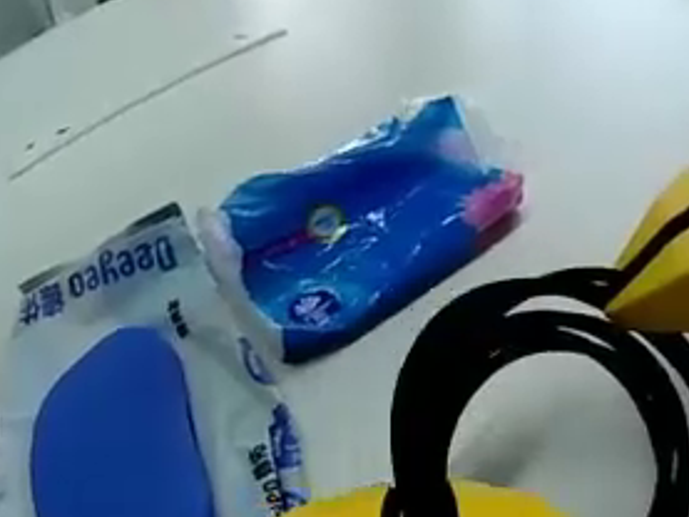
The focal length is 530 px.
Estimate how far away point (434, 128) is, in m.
0.250
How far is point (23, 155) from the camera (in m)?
0.365
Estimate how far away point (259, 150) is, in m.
0.314
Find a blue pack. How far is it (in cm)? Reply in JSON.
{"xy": [332, 242], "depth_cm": 22.7}
